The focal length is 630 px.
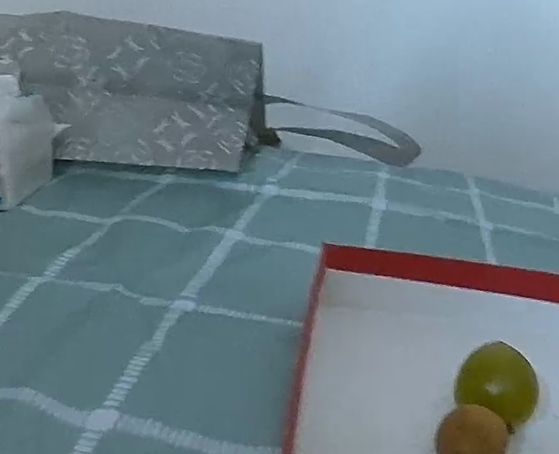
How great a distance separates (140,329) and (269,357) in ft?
0.216

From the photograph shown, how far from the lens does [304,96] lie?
815 mm

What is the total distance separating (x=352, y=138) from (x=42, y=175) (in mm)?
309

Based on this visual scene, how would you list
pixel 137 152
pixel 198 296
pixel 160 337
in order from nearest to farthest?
1. pixel 160 337
2. pixel 198 296
3. pixel 137 152

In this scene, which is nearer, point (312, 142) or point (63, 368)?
point (63, 368)

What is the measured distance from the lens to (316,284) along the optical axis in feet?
0.934

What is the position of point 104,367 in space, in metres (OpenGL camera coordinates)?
(-0.079, -0.059, -0.267)

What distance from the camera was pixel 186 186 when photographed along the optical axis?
0.518 metres

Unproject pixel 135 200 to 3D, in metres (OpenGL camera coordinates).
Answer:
(-0.111, 0.022, -0.476)

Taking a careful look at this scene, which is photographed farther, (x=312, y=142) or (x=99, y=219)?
(x=312, y=142)

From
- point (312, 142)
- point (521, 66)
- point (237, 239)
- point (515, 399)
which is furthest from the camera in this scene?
point (521, 66)

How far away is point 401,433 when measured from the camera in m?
0.233

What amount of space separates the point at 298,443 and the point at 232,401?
39 millimetres

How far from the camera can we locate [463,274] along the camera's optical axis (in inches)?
12.94

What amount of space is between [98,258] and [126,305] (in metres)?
0.064

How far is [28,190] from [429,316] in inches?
12.76

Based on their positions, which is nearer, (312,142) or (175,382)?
(175,382)

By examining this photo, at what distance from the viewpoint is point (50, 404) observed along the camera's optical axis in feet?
0.781

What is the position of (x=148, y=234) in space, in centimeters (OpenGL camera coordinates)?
(-8.8, -0.3, -41.5)

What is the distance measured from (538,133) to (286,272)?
0.540 metres

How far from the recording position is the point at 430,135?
2.628 feet

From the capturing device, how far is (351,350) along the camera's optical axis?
0.289 metres

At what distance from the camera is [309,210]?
1.605ft
